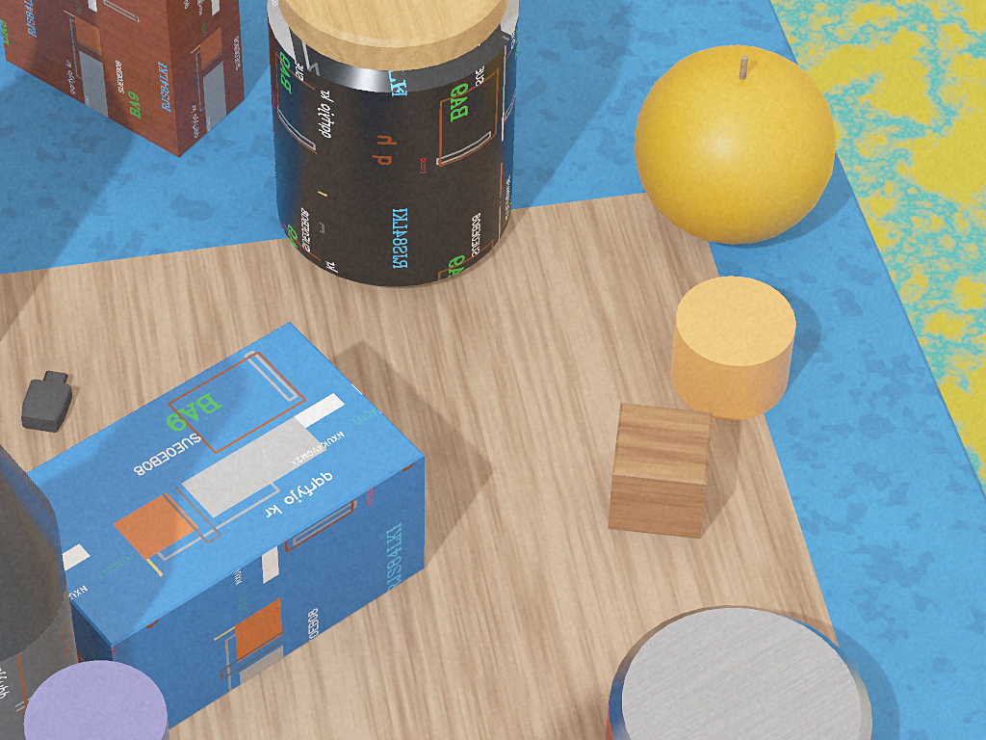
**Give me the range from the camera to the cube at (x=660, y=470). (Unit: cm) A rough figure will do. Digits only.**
104

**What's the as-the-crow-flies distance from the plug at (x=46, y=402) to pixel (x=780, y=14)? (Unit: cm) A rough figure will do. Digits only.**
122

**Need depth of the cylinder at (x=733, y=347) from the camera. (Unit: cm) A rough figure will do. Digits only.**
108

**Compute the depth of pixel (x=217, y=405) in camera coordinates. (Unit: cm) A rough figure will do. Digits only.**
102

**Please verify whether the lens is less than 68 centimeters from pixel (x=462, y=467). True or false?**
false

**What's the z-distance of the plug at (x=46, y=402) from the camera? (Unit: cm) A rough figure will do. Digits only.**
109

